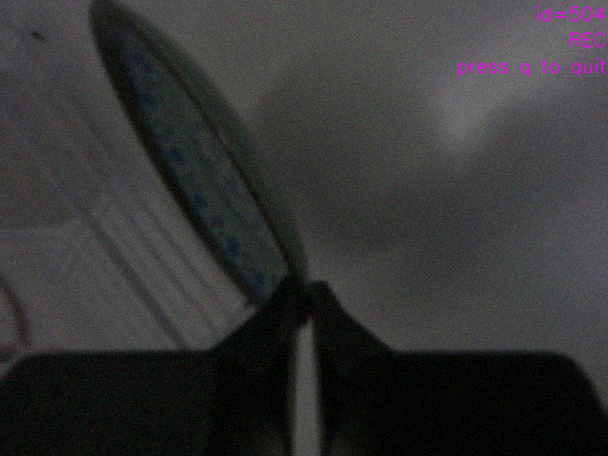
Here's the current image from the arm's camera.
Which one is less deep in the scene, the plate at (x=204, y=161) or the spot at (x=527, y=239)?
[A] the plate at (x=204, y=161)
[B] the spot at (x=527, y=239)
A
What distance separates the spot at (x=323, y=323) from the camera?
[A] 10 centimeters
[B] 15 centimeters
A
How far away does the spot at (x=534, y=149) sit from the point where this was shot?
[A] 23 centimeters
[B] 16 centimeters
A
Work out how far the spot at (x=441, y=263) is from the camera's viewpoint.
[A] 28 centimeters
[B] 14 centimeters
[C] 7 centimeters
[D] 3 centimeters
A
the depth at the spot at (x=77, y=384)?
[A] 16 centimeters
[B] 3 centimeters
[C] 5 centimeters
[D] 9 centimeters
B
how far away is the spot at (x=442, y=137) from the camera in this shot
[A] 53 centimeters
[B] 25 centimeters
B
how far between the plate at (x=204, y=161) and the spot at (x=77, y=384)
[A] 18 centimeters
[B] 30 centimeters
A
